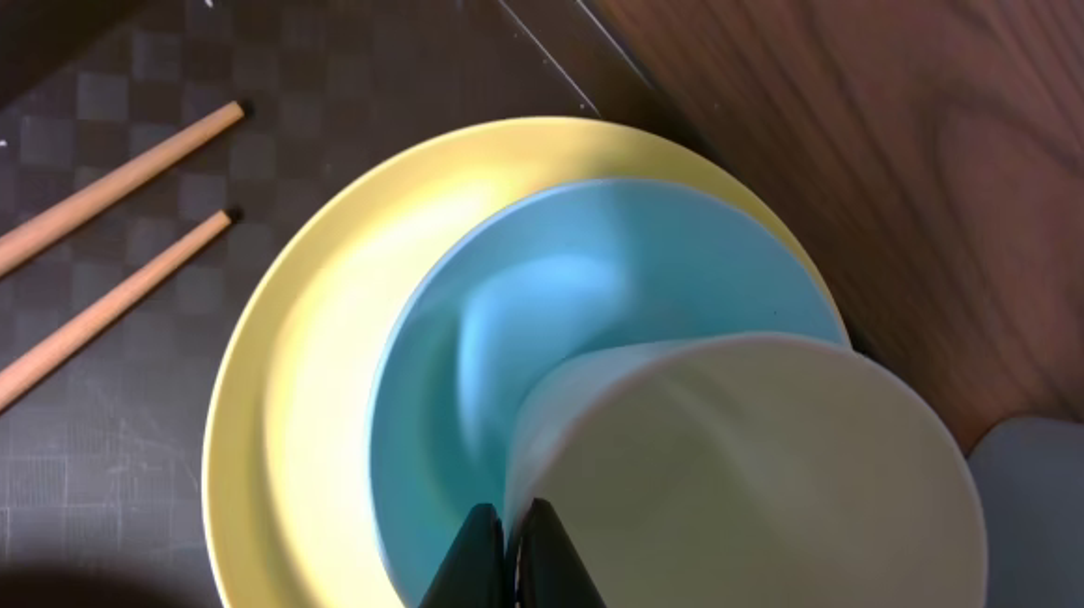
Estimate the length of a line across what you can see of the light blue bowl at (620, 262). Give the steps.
Real size ≈ 10.8 cm
Edge pixels: (372, 463), (758, 224)
Size in the image = √((758 - 372)² + (463 - 224)²) = 454 px
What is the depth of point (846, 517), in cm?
11.6
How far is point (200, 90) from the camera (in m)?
0.160
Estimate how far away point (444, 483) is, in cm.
15.4
